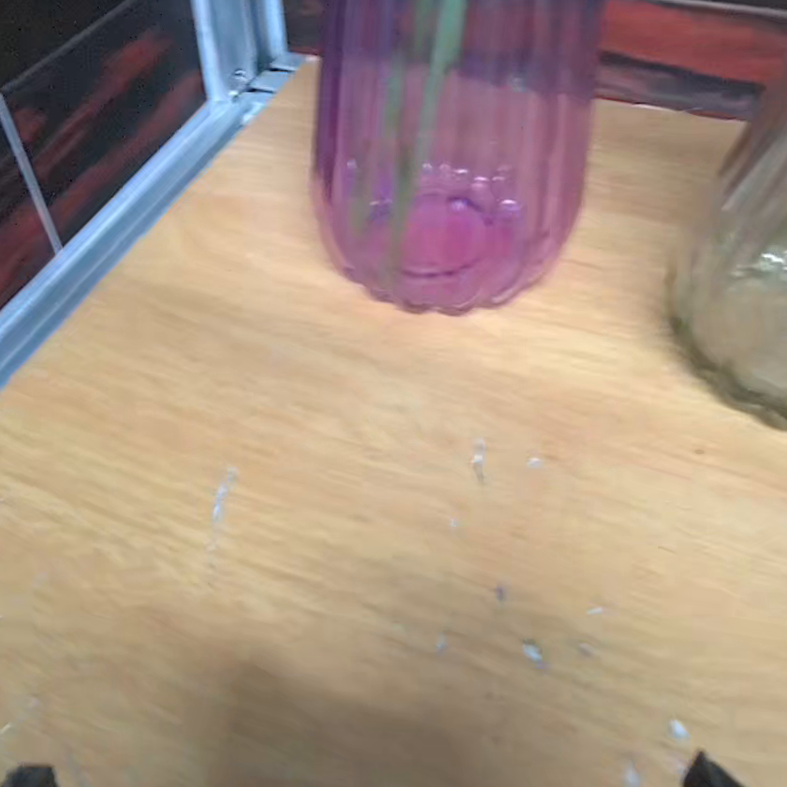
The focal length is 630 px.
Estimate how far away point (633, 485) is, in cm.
20.3
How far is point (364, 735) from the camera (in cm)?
15.9
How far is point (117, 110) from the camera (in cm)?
36.3
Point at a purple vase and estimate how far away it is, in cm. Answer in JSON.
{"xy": [450, 158], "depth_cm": 21.0}
